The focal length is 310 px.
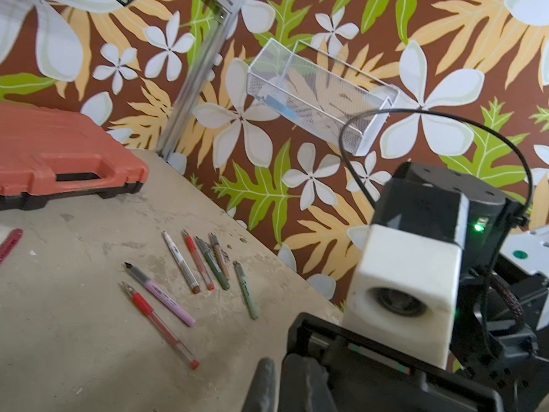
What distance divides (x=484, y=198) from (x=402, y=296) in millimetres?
130

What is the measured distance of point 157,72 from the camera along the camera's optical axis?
0.721 m

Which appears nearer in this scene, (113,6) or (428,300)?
(428,300)

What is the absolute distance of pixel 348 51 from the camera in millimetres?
670

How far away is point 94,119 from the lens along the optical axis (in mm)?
659

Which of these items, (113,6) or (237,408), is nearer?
(237,408)

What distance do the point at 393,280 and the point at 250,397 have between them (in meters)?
0.052

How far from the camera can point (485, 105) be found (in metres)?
0.579

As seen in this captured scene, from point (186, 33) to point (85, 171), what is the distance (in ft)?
1.314

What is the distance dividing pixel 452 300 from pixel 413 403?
64 mm

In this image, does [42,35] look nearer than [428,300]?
No

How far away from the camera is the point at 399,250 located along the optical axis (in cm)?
10.1

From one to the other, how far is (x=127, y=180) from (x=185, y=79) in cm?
37.1

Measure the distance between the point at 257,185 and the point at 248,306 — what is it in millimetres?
350

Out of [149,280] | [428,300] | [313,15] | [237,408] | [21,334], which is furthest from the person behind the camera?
[313,15]

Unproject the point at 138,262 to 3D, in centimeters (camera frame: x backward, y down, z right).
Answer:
(-45.4, 7.5, -19.2)

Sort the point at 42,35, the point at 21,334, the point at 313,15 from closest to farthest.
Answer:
the point at 21,334 → the point at 42,35 → the point at 313,15

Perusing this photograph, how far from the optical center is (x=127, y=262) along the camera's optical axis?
0.431 metres

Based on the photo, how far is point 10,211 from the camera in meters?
0.404

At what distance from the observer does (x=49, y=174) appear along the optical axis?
41.0 cm

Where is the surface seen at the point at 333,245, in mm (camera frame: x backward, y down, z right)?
(-733, 87, 140)

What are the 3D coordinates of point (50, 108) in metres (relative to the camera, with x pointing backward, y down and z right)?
(-0.572, -0.163, -0.399)

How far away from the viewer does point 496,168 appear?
1.916ft
